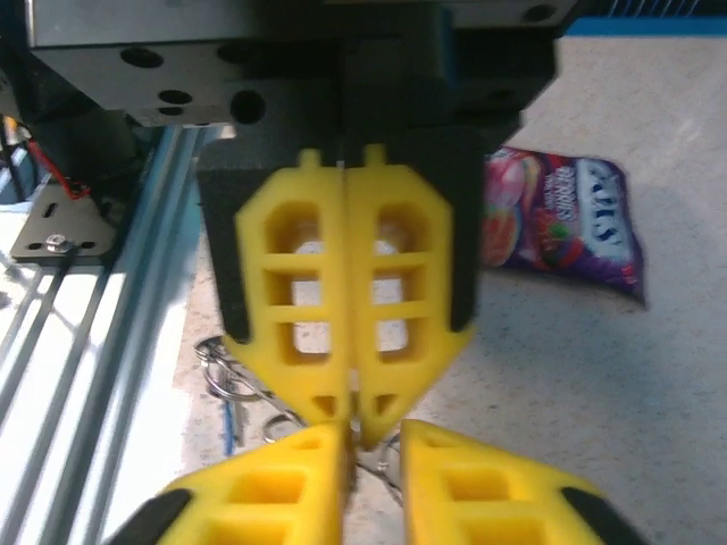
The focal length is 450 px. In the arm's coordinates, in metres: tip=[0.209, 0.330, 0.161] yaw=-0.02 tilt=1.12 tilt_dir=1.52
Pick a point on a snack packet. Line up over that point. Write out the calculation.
Snack packet: pixel (562, 221)
Spot straight below the gripper: (371, 443)
Offset right in the image ≈ 0.140 m
Offset up in the image ≈ 0.188 m
Image right, in the arm's axes = (cos(yaw), sin(yaw)) = (cos(-0.02), sin(-0.02)) = (1.000, -0.020)
Image up, in the arm's axes = (-sin(yaw), cos(yaw)) = (0.020, 1.000)
Move = offset right × image right + offset up × image up = 0.140 × (1.000, -0.020) + 0.188 × (0.020, 1.000) = (0.144, 0.185) m
New position = tip + move = (0.209, 0.330) + (0.144, 0.185) = (0.353, 0.515) m
Distance to move = √(0.144² + 0.185²) = 0.234 m
Already lined up (within 0.02 m)? 0.234 ≥ 0.02, so no
